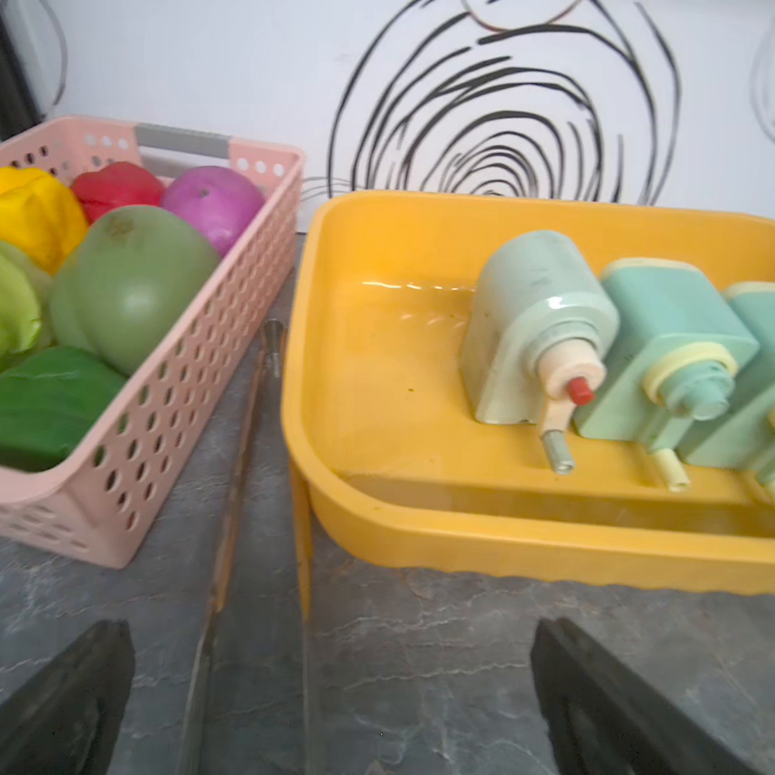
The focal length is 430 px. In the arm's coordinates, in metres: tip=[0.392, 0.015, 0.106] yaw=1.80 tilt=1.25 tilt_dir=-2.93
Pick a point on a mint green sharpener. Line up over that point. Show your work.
Mint green sharpener: at (679, 351)
Where the gripper would land: (314, 728)
Error right in the image ≈ 0.165 m
Error up in the image ≈ 0.125 m
Image right, in the arm's axes = (cos(yaw), sin(yaw)) = (cos(1.80), sin(1.80)) = (-0.227, 0.974)
Image up, in the arm's axes = (-sin(yaw), cos(yaw)) = (-0.974, -0.227)
Move = error right × image right + error up × image up = 0.165 × (-0.227, 0.974) + 0.125 × (-0.974, -0.227) = (-0.159, 0.132) m
Goal = tip + move = (0.392, 0.015) + (-0.159, 0.132) = (0.233, 0.147) m
Distance to move = √((-0.159)² + 0.132²) = 0.207 m
Lined up before moving (within 0.02 m)? 0.207 ≥ 0.02, so no
